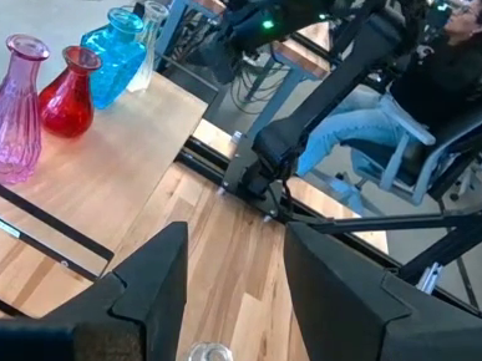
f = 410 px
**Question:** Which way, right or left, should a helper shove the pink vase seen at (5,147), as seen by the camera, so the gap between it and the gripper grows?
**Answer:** Left

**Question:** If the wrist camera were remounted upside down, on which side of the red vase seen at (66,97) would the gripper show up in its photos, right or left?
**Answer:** Left

